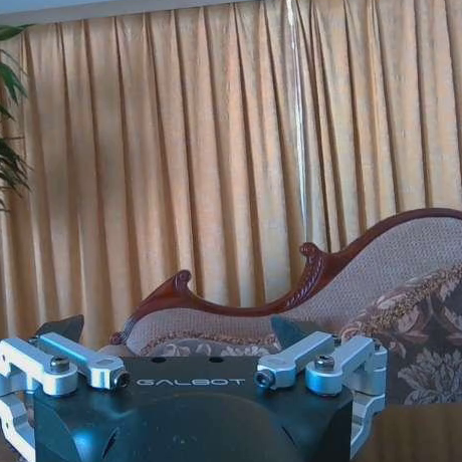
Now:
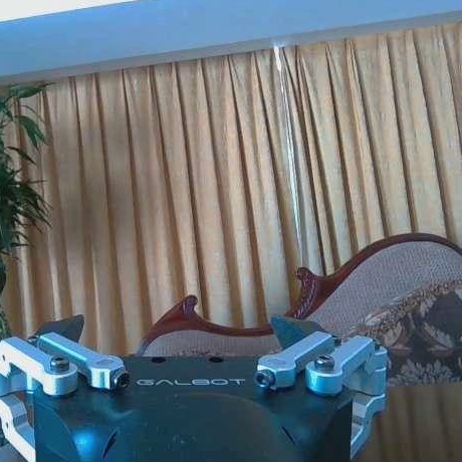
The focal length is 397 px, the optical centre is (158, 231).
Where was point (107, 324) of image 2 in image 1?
[94, 298]
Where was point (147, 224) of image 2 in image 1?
[138, 191]
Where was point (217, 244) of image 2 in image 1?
[214, 215]
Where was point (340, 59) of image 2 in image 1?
[360, 12]
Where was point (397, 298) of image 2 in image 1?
[413, 280]
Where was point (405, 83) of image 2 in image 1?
[430, 41]
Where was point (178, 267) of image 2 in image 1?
[171, 239]
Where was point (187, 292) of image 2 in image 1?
[180, 266]
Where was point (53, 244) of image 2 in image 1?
[36, 210]
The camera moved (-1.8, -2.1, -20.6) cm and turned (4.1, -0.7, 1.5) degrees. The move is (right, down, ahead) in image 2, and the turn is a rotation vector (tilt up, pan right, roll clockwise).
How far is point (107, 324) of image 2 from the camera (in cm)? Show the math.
Match in image 1: (94, 298)
Lens distortion: small
Corrected for the turn = (94, 298) rotated by (-4.1, 0.7, -1.5) degrees = (100, 329)
Parallax in x = 100 - 107 = -7 px, too small to triangulate
Depth by eye ≈ 252.8 cm
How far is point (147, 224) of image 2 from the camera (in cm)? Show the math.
Match in image 1: (138, 191)
Lens distortion: small
Corrected for the turn = (138, 191) rotated by (-4.1, 0.7, -1.5) degrees = (142, 220)
Parallax in x = 142 - 147 = -5 px, too small to triangulate
Depth by eye ≈ 253.2 cm
